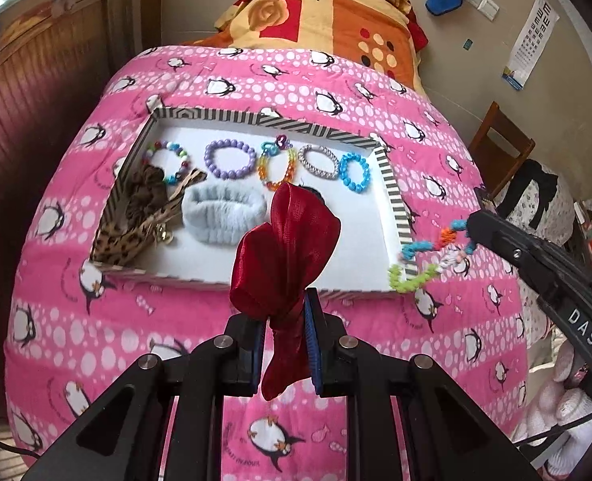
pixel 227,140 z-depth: 29.4 centimetres
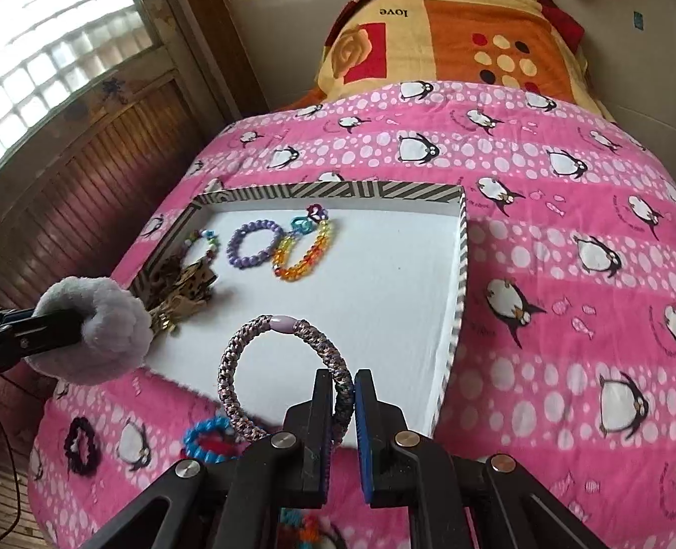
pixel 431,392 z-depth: 18.6 centimetres
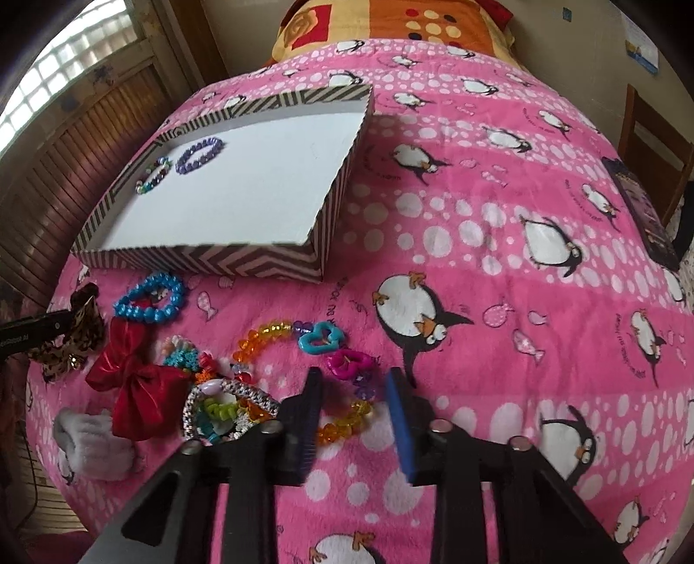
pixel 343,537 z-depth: 9.1 centimetres
